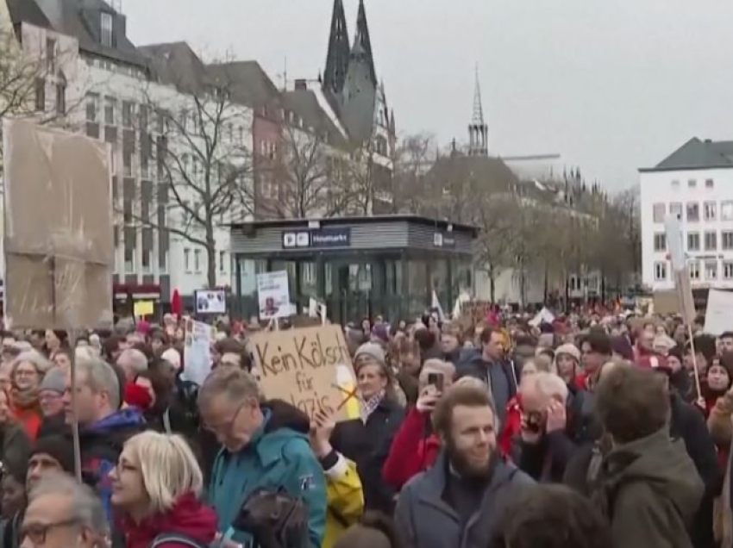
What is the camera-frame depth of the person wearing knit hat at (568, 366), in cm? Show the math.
Edge pixels: (569, 342), (568, 385)
Physical span across the line of sight ≈ 33.2 cm
Span in the image = √((569 − 568)² + (385 − 342)²) = 43 px
Focal length ≈ 1400 px
Depth = focal length × physical span / span in the image = 1400 × 33.2 / 43 = 1080.9 cm
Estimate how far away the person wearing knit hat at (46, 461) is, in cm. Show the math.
Edge pixels: (69, 439), (27, 493)
Physical span across the line of sight ≈ 27.3 cm
Span in the image = √((69 − 27)² + (493 − 439)²) = 68 px
Depth = focal length × physical span / span in the image = 1400 × 27.3 / 68 = 562.1 cm
